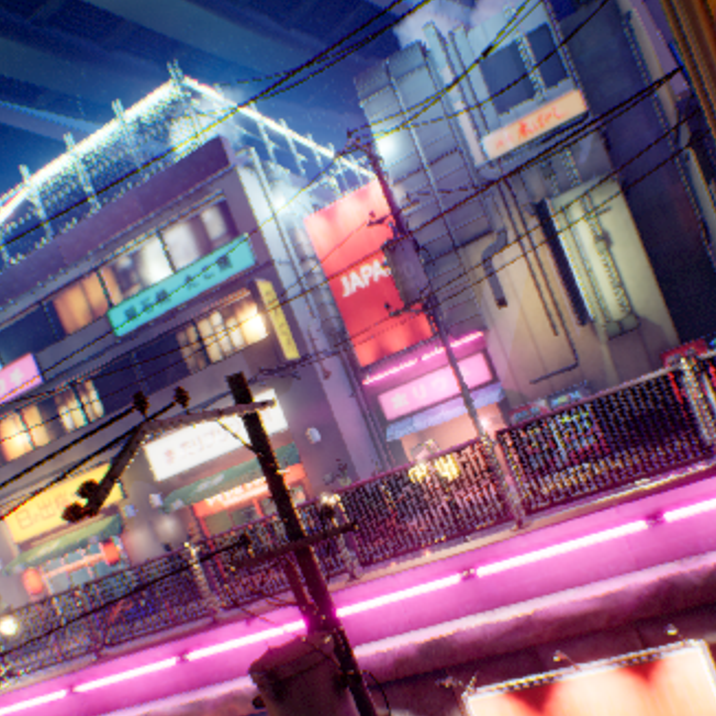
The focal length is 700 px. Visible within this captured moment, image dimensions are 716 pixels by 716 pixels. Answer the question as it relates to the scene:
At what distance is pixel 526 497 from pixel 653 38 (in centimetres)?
1353

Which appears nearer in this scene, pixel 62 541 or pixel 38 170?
pixel 62 541

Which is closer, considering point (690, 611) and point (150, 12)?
point (690, 611)

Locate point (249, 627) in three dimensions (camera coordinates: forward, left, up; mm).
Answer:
(9889, 1539, -3909)

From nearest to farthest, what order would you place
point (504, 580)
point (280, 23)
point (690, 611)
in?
point (690, 611), point (504, 580), point (280, 23)

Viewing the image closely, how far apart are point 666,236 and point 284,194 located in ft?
38.7

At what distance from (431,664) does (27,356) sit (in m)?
21.5

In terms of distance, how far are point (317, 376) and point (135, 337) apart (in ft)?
22.0

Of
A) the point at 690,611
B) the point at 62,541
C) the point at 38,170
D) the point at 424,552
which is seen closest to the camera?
the point at 690,611

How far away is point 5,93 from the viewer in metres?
37.1

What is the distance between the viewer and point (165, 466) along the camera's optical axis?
23.7m

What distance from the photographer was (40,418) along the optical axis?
86.8 ft

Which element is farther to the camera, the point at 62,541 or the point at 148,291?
the point at 62,541

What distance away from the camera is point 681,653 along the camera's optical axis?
6621mm

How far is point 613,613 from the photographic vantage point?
733 centimetres

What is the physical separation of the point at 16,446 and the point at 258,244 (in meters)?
13.0

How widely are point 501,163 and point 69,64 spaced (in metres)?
22.5

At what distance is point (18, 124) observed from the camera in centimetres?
4196

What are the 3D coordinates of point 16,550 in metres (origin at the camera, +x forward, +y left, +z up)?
(26.59, 12.64, -7.32)

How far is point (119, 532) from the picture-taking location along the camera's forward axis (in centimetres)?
2426

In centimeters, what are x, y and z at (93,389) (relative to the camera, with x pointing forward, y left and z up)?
(2540, 916, -128)

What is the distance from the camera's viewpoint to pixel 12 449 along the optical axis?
27.1 meters

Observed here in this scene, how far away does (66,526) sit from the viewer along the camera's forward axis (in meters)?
26.1
